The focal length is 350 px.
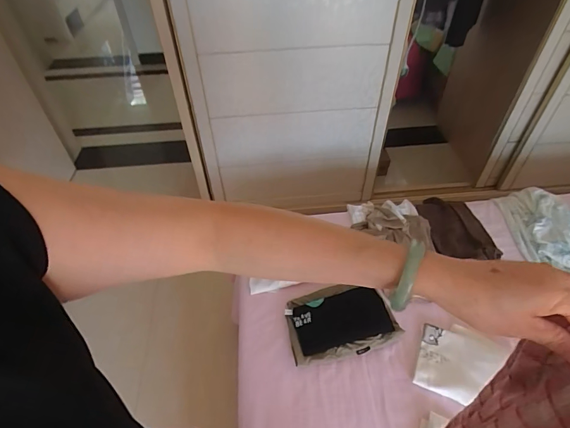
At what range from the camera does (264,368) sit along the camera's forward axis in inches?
35.01

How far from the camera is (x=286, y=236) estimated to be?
1.058 feet

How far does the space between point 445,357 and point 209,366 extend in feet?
2.685

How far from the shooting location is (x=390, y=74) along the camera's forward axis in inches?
55.56

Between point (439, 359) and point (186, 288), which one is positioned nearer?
point (439, 359)

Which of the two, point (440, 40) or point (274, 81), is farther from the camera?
point (440, 40)

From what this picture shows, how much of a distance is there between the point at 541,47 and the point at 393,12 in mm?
646

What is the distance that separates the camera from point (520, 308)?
27.2cm

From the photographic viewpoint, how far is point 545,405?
11.64 inches

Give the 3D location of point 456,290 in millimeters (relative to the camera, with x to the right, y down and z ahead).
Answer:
(135, 61, 280)

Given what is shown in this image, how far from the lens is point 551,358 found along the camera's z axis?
1.004 feet

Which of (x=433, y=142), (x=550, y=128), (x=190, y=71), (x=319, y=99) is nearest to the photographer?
(x=190, y=71)

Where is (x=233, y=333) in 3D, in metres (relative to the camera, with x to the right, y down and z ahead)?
(-0.192, 0.442, 1.316)

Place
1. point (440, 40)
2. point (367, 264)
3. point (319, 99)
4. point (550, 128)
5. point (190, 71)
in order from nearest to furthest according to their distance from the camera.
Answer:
point (367, 264)
point (190, 71)
point (319, 99)
point (550, 128)
point (440, 40)

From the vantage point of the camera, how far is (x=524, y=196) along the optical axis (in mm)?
1302

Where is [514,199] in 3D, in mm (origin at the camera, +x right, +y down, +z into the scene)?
(848, -53, 1312)

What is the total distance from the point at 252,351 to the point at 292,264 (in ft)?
2.225

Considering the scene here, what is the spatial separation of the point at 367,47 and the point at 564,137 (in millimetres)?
1095

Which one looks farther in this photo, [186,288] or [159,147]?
[159,147]

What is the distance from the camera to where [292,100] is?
4.636 ft

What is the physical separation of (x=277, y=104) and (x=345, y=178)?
0.492m

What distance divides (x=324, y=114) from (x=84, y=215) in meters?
1.309

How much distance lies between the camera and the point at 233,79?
1.334 metres
